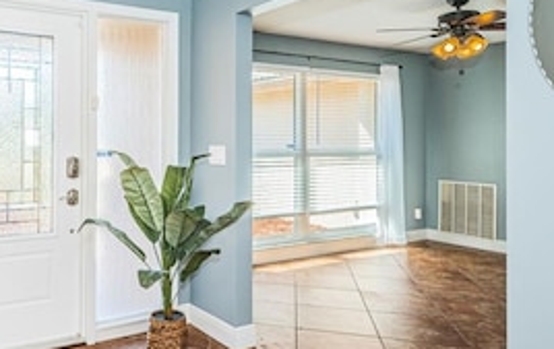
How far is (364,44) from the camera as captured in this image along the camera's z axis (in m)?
6.22

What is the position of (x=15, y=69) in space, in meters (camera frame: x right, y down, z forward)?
(-1.55, -0.63, 2.56)

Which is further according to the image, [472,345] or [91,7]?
[472,345]

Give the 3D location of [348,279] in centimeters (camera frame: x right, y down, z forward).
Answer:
(57, 99, 504)

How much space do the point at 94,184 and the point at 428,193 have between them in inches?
206

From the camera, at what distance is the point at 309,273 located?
17.0 feet

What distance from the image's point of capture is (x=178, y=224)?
8.90ft

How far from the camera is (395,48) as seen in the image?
6.63 m

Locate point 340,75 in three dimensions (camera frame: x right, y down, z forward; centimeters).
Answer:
(62, -119, 612)

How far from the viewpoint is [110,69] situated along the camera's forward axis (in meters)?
3.07

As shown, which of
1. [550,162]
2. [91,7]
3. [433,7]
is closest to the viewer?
[550,162]

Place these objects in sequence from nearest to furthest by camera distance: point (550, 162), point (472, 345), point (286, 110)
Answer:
point (550, 162) → point (472, 345) → point (286, 110)

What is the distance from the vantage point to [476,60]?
6.73 meters

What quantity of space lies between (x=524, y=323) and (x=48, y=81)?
2542 millimetres

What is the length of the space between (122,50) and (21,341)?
6.49 ft

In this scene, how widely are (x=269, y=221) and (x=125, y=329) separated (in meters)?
2.66

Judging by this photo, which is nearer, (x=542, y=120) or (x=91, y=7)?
(x=542, y=120)

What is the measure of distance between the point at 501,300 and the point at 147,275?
10.5ft

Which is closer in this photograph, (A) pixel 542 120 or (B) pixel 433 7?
(A) pixel 542 120

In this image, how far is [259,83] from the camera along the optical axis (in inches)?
214

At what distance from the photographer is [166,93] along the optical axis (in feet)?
10.7

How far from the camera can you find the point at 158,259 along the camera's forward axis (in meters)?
3.24

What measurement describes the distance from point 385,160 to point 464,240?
1391 millimetres
